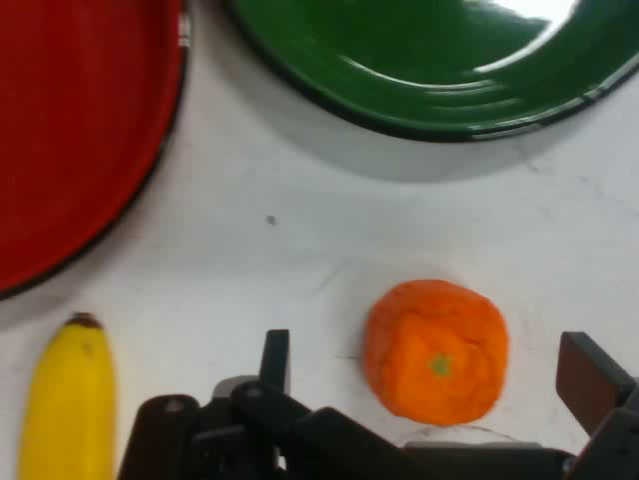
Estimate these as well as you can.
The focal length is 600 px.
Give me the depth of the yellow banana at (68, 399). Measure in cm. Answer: 25.5 cm
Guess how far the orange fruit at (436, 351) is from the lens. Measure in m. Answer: 0.237 m
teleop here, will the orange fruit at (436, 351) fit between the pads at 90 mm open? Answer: yes
